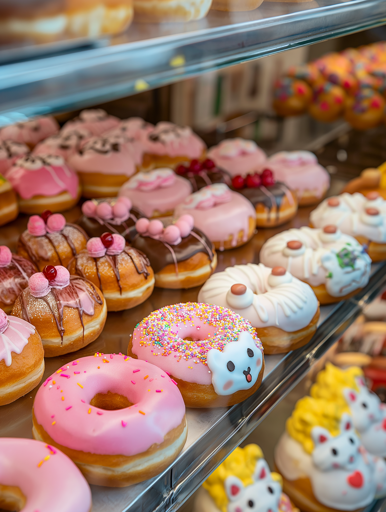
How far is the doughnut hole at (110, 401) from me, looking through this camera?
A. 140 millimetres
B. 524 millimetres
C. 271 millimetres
B
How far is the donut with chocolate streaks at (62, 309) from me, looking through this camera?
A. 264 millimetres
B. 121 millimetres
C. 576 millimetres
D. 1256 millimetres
C
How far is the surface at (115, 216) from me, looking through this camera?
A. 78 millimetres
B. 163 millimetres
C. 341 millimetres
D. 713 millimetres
D
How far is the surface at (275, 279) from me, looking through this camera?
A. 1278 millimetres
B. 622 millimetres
B
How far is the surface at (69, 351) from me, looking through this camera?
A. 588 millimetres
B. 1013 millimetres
A
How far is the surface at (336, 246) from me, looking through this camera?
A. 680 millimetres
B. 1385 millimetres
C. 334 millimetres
A
